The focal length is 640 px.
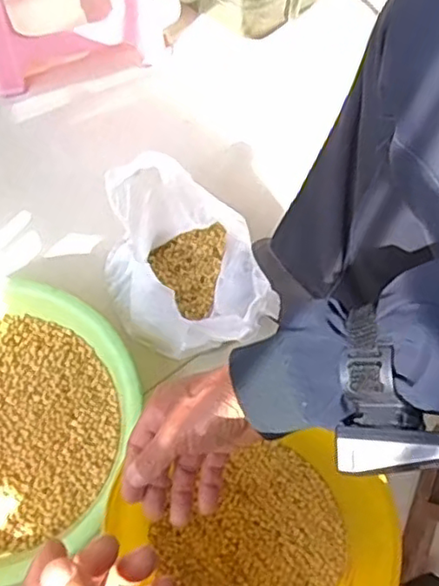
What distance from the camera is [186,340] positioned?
2.489 feet

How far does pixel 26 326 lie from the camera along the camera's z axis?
799 mm

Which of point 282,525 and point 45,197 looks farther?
point 45,197

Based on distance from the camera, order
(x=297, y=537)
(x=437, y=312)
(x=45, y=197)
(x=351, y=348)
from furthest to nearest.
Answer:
1. (x=45, y=197)
2. (x=297, y=537)
3. (x=351, y=348)
4. (x=437, y=312)

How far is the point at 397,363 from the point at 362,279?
0.256m

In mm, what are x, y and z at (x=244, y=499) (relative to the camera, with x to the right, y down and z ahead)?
(30, 242, 742)

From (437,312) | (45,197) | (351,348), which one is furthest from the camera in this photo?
(45,197)

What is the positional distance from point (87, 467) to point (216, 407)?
35.4 cm

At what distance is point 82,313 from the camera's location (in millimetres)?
759

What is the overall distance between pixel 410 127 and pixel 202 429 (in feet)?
0.837

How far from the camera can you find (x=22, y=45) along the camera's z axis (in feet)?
2.982

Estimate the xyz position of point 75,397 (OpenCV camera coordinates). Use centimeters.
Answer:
(-17.1, 12.5, 75.7)

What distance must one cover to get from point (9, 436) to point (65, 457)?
6.8cm

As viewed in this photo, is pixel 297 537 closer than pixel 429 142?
No

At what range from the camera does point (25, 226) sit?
90.6 cm

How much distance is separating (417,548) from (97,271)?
0.535 meters

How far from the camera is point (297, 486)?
739 mm

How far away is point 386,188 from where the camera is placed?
535 millimetres

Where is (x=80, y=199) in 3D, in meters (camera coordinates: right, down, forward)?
(-0.197, -0.131, 0.917)

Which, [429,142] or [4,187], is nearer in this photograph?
[429,142]

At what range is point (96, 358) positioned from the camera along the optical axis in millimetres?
786

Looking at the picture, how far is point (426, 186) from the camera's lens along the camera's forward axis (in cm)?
45.9

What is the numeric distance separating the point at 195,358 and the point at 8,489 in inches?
10.63
